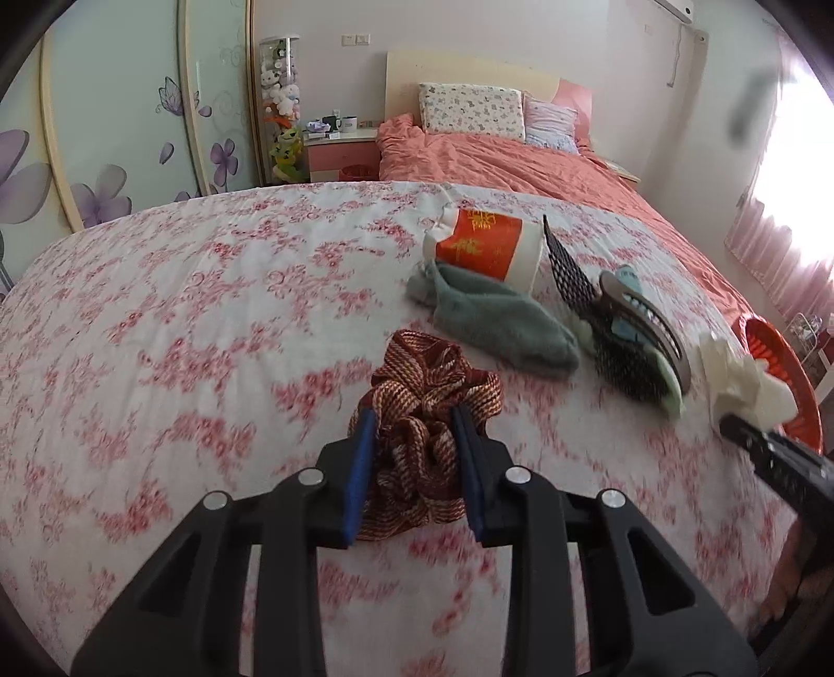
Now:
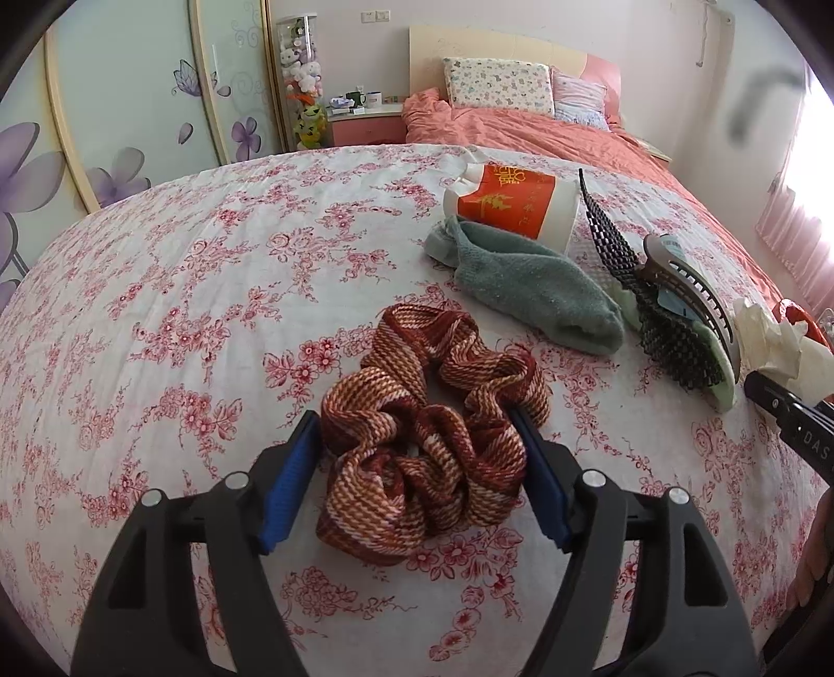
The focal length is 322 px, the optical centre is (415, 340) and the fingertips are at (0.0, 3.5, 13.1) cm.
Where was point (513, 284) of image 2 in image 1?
[484, 321]
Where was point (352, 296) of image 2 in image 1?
[346, 332]
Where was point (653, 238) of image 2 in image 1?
[609, 273]
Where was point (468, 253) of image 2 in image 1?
[446, 295]
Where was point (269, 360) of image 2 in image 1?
[277, 388]
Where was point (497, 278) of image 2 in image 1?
[470, 316]
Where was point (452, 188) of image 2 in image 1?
[431, 233]
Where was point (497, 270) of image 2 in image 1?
[470, 309]
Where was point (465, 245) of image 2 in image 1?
[443, 287]
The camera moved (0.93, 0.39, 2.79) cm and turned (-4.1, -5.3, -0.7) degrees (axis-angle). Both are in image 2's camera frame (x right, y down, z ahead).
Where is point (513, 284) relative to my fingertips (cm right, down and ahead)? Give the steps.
In image 1: (484, 321)
Lens distortion: too large to triangulate
Depth ≈ 14.5 cm
Right of the camera ≈ 4.6 cm
Down from the camera ≈ -2.7 cm
From the fingertips = (right, down, depth) − fingertips = (4.6, -2.7, 14.5) − (0.0, 3.5, 13.1) = (4.6, -6.2, 1.4) cm
Between the fingers? no
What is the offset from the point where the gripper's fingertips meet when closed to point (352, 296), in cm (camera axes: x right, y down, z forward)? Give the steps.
In image 1: (346, 332)
Lens distortion: small
With the camera's turn undone = (346, 332) rotated by (4.1, 5.3, 0.7) degrees = (377, 308)
Disparity in x = 377 − 352 = 25 px
Pixels from centre = 377 − 415 = -38 px
Depth = (focal length × move right − pixels from centre × move ahead) ÷ disparity = (322 × 0.93 − (-38) × 2.79) ÷ 25 = (299.46 − (-106.02)) ÷ 25 = 405.48 ÷ 25 = 16.2 cm
Right of the camera = (x − centre x) × depth ÷ focal length = (352 − 415) × 16.2 ÷ 322 = -3.2 cm
Down from the camera = (y − centre y) × depth ÷ focal length = (296 − 340) × 16.2 ÷ 322 = -2.2 cm
From the fingertips = (right, down, depth) − fingertips = (-3.2, -2.2, 16.2) − (0.0, 3.5, 13.1) = (-3.2, -5.7, 3.1) cm
Between the fingers? no
